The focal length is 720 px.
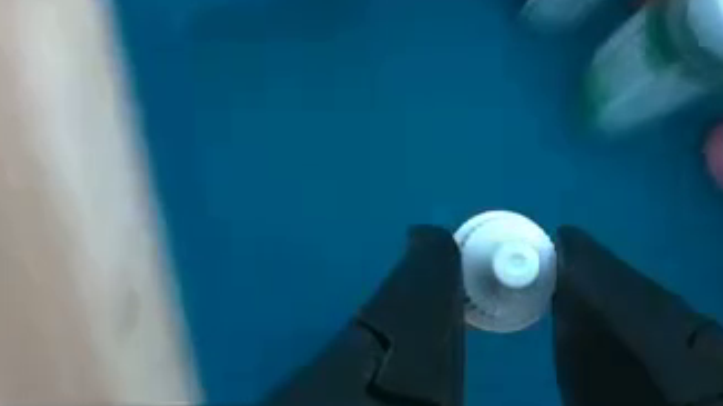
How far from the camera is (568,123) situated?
0.877 feet

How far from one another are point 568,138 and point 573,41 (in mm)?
39

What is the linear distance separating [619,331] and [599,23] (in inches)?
8.95

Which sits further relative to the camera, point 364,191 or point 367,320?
point 364,191

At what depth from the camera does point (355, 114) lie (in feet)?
0.861

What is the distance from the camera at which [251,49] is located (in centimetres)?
26.2

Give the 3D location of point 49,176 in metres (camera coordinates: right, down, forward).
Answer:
(-0.104, -0.010, 0.253)

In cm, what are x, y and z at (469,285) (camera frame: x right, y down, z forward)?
(1.5, 1.1, 10.1)

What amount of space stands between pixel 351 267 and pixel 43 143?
4.45 inches

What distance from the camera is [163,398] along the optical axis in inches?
9.75

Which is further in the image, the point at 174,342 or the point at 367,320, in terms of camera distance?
the point at 174,342

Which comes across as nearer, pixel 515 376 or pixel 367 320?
pixel 367 320

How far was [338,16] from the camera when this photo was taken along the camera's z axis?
0.265m

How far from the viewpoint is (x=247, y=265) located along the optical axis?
254 mm

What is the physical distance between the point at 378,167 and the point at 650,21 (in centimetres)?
10.7

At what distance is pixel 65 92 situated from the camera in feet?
0.842

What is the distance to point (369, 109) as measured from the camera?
263mm

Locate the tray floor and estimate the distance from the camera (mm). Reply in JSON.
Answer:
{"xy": [298, 61], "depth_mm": 263}
